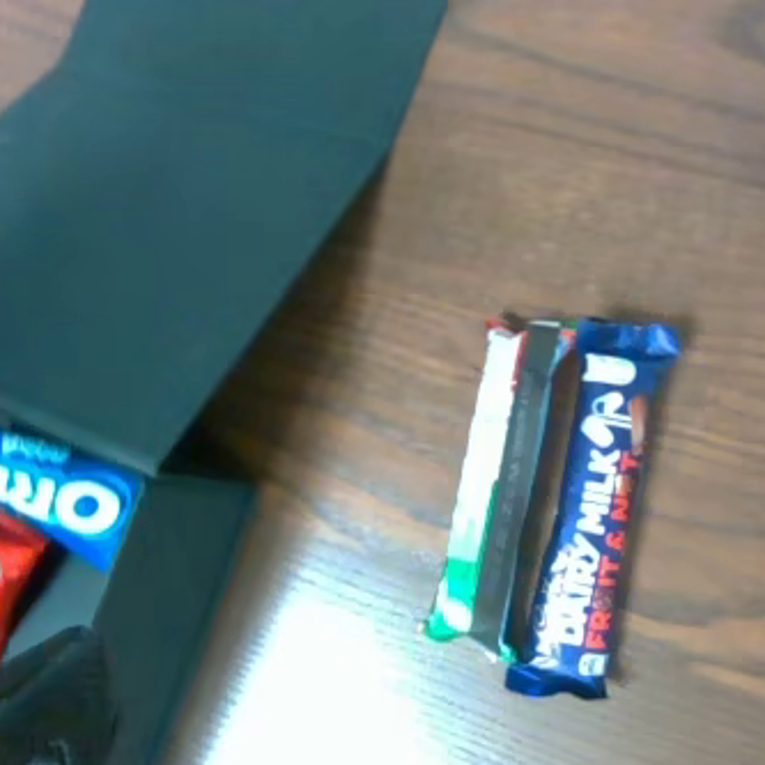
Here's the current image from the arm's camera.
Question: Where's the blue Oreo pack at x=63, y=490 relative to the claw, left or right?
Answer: left

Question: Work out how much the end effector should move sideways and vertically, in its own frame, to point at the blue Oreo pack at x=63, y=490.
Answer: 16.0 cm left, 8.9 cm down

